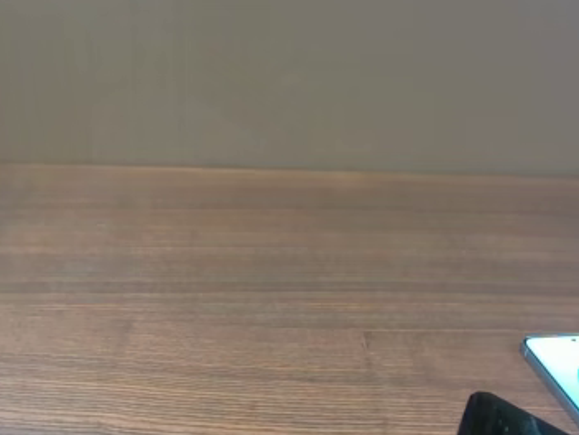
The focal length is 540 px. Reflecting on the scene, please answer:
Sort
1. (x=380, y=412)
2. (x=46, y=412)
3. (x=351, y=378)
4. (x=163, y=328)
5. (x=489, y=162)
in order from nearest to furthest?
1. (x=46, y=412)
2. (x=380, y=412)
3. (x=351, y=378)
4. (x=163, y=328)
5. (x=489, y=162)

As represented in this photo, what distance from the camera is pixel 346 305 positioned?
1.339 ft

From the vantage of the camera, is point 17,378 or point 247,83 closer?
point 17,378

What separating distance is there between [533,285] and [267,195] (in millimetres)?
253

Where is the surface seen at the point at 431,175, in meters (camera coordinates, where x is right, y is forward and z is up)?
(0.156, 0.630, 0.047)

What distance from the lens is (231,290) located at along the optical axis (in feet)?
1.354

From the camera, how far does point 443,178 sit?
24.71 inches

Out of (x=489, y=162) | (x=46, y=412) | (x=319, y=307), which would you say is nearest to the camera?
(x=46, y=412)

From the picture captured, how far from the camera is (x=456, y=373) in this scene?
1.167ft

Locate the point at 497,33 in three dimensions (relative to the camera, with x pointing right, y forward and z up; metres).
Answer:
(0.209, 0.588, 0.187)

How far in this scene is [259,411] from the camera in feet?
1.023

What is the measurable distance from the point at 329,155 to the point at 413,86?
0.116 metres

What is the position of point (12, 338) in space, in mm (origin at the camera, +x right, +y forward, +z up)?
(-191, 342, -84)

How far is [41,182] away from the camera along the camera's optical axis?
55.8 centimetres

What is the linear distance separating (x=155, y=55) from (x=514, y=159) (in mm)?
425

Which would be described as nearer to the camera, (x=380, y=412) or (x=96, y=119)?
(x=380, y=412)

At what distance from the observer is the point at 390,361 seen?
0.360 metres

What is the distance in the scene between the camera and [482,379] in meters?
0.354

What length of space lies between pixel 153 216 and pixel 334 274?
0.185 meters

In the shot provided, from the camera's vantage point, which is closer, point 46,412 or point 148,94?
point 46,412

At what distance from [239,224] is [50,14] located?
12.05 inches

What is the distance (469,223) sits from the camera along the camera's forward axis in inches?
21.10

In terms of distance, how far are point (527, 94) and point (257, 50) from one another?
295 millimetres
